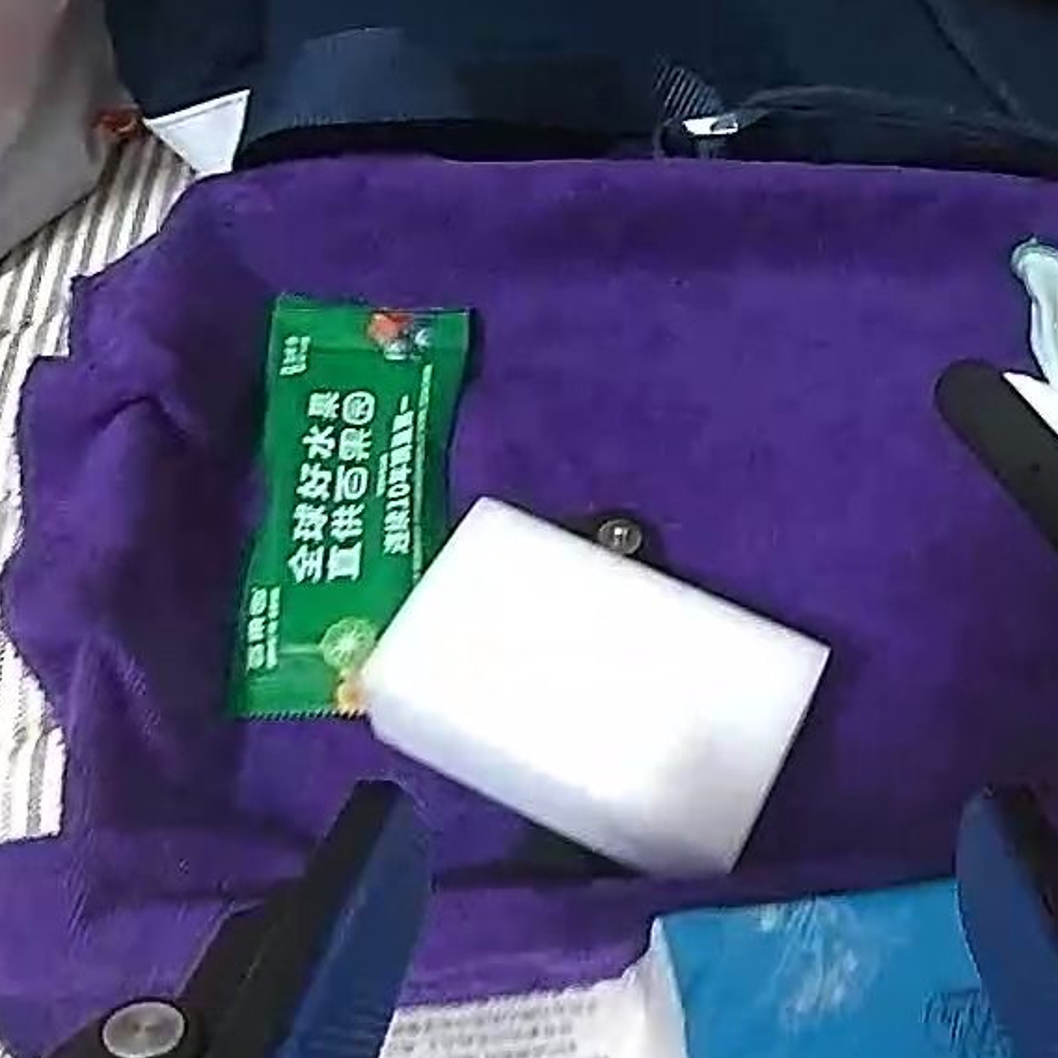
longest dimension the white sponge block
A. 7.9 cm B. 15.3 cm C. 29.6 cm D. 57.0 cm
A
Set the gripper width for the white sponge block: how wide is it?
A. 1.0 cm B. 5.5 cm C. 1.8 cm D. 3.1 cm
B
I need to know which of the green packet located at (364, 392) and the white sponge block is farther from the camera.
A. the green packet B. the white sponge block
A
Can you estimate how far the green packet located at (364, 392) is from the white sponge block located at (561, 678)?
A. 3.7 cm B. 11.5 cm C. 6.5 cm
B
